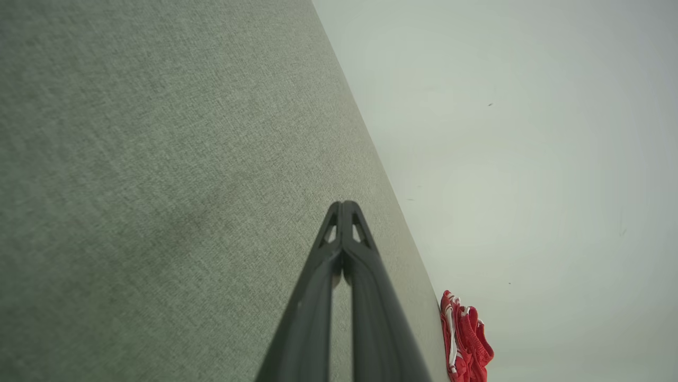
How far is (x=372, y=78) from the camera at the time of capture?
1.786 feet

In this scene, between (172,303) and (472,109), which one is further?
(472,109)

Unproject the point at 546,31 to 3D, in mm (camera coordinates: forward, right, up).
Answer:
(441, 375, 272)

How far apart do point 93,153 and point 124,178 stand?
15mm

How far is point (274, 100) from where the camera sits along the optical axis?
0.220 metres

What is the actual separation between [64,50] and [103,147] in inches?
1.74

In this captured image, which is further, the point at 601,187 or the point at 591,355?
the point at 591,355

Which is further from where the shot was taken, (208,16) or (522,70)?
(522,70)

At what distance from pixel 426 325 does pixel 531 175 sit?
16.37 inches

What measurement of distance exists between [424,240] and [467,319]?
0.805ft

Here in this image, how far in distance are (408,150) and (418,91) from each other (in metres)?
0.135

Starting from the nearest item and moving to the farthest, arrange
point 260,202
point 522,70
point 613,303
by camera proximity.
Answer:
point 260,202, point 522,70, point 613,303

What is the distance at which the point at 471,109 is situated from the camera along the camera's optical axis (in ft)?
1.744

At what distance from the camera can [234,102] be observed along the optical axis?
0.177 meters

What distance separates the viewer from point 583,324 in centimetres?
73.0

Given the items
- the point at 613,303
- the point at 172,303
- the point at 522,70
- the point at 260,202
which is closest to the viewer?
the point at 172,303

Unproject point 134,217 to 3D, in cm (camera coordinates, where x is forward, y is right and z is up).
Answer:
(11.1, -8.8, -1.5)

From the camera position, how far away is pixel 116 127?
11.2cm

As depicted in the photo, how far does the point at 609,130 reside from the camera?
48.8cm

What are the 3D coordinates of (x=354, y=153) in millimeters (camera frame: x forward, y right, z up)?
(338, 22, 39)

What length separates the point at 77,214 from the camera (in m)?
0.095

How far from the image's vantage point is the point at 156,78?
0.435 ft

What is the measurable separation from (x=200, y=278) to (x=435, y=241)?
27.15 inches
